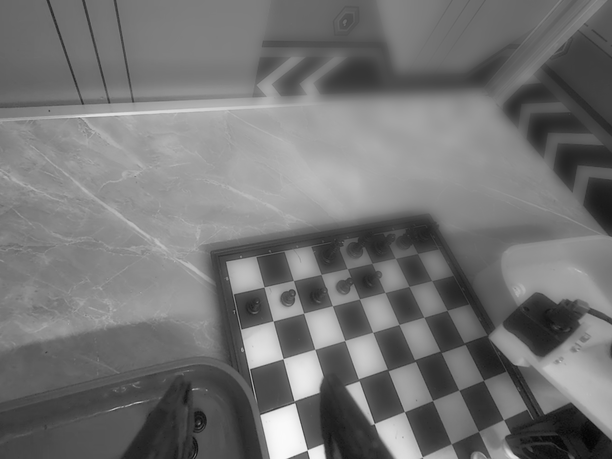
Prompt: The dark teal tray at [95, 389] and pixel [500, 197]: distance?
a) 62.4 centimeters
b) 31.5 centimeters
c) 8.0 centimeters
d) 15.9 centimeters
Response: a

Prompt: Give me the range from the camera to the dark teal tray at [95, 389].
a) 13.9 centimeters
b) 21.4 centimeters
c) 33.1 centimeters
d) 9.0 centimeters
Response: b

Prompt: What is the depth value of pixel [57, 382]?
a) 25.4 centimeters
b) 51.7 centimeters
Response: a

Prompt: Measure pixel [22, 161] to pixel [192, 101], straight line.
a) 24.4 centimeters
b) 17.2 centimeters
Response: a

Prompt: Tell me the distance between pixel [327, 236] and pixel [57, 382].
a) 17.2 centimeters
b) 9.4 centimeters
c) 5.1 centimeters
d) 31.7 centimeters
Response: d

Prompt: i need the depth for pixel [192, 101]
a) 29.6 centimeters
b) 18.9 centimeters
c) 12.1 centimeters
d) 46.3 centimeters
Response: d

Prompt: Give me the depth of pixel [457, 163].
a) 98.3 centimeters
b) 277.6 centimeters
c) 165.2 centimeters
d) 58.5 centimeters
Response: d

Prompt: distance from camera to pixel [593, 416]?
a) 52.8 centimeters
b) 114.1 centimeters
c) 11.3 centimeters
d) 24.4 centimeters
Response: d

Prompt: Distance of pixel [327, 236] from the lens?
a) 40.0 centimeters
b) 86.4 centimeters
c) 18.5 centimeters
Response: a

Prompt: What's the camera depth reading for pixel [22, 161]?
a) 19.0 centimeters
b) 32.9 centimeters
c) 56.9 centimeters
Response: b

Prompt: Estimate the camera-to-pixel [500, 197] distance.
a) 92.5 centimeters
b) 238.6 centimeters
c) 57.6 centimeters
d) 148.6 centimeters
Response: c

